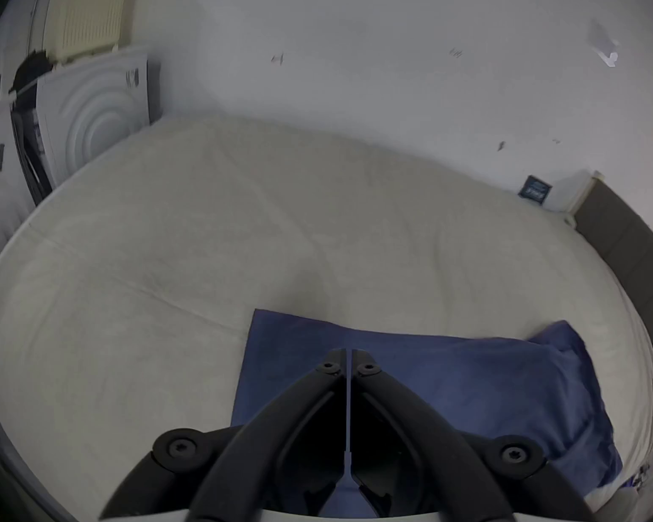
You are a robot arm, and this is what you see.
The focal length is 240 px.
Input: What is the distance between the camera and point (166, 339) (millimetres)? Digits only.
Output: 247
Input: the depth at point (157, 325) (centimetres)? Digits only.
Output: 25.5
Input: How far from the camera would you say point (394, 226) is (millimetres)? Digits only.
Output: 465
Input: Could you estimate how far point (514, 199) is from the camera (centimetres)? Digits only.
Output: 78.4
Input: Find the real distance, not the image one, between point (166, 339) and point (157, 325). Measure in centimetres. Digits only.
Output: 2.3
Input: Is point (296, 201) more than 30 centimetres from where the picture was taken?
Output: yep
